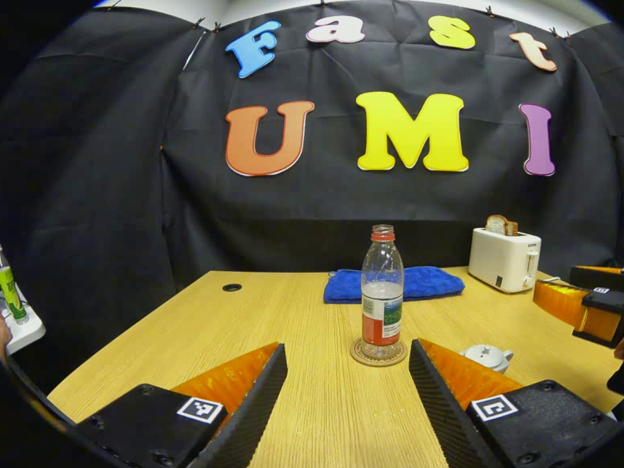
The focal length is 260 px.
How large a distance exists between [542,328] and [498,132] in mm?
683

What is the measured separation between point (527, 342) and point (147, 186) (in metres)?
1.105

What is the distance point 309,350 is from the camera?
0.369 meters

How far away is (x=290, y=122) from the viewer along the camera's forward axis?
756 millimetres

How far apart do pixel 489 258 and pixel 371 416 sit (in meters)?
0.559

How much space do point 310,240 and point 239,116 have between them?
54.9 cm

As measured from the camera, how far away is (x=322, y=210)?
2.455 ft

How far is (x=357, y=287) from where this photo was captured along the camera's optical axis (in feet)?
1.891

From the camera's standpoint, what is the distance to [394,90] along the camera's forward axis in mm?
666

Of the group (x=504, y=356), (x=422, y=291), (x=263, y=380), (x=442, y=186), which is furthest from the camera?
(x=442, y=186)

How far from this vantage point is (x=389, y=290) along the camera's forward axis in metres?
0.304

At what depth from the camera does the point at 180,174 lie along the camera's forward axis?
0.785 metres

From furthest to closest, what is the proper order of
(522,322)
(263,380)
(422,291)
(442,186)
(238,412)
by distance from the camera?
(442,186) → (422,291) → (522,322) → (263,380) → (238,412)

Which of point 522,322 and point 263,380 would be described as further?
point 522,322

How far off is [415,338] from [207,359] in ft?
1.154

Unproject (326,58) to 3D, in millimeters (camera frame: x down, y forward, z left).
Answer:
(-725, 712, -17)

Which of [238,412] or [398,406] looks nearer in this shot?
[238,412]

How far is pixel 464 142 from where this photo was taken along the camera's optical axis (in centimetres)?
63.3

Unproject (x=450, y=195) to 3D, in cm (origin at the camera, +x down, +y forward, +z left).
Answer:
(-13.5, 67.0, -40.9)

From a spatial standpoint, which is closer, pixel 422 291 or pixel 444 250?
pixel 422 291

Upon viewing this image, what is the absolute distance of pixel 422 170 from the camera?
681 mm

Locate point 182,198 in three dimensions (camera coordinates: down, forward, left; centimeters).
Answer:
(-14.6, 82.0, 46.8)

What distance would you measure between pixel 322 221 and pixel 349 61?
654mm
